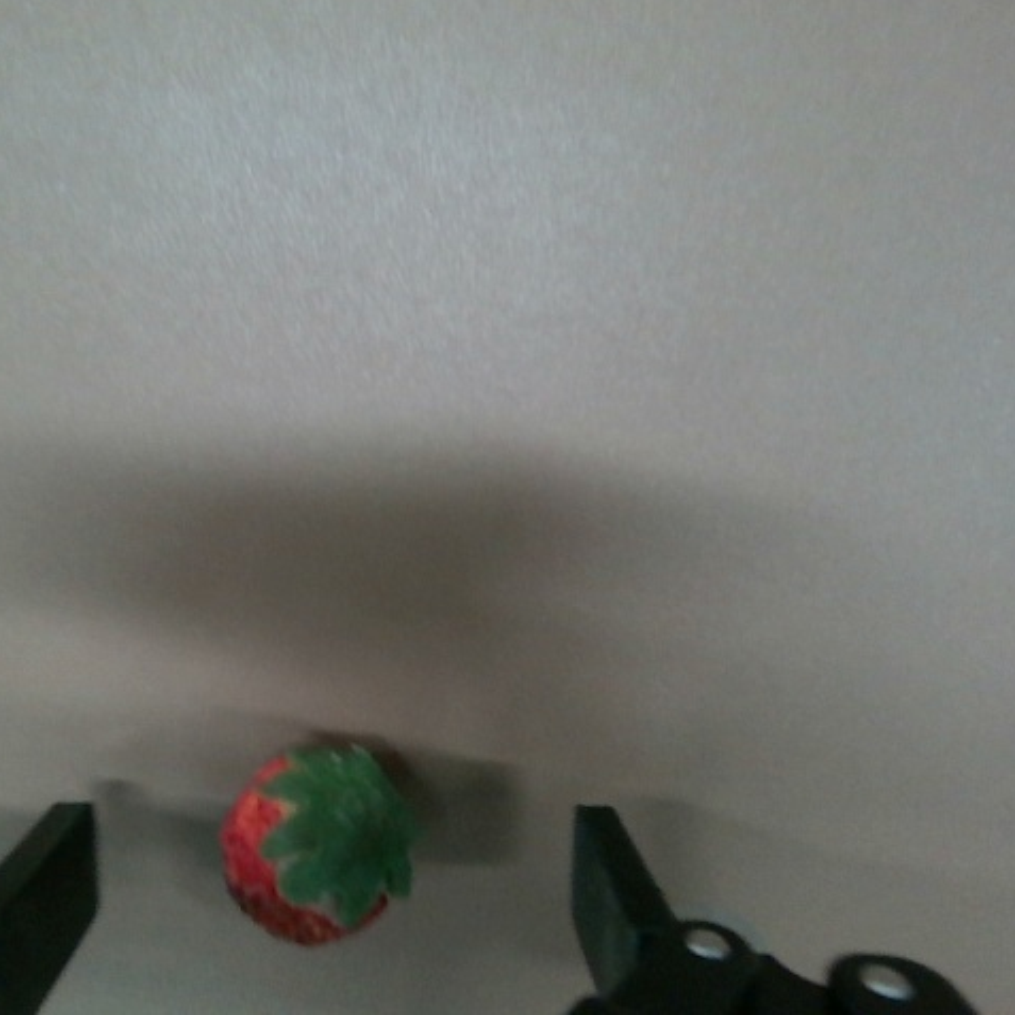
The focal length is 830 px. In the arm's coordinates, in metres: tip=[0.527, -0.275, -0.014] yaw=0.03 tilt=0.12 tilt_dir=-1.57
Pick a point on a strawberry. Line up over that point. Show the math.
Strawberry: pixel (320, 843)
Going straight down, the gripper lands at: (335, 825)
Offset right in the image ~ -0.001 m
Offset up in the image ~ 0.013 m (measured in the arm's xy plane; from this camera angle, the point appears below the landing spot)
Image right, in the arm's axes = (cos(yaw), sin(yaw)) = (cos(0.03), sin(0.03)) = (1.000, 0.030)
Image up, in the arm's axes = (-sin(yaw), cos(yaw)) = (-0.030, 1.000)
Move = offset right * image right + offset up * image up = -0.001 * (1.000, 0.030) + 0.013 * (-0.030, 1.000) = (-0.001, 0.013) m
New position = tip + move = (0.527, -0.275) + (-0.001, 0.013) = (0.526, -0.262) m
Distance to move = sqrt((-0.001)**2 + 0.013**2) = 0.013 m
Lined up before moving (within 0.02 m)? 0.013 < 0.02, so yes
